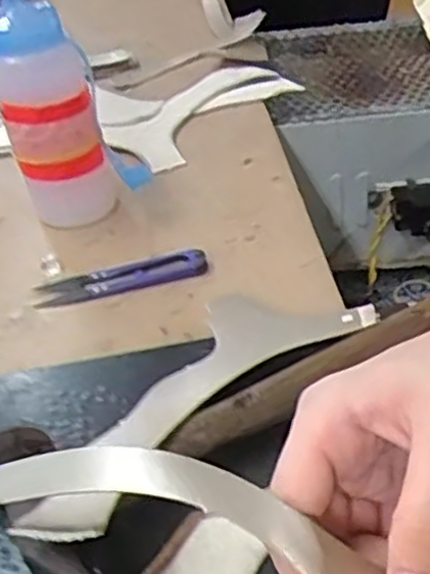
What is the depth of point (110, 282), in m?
0.45
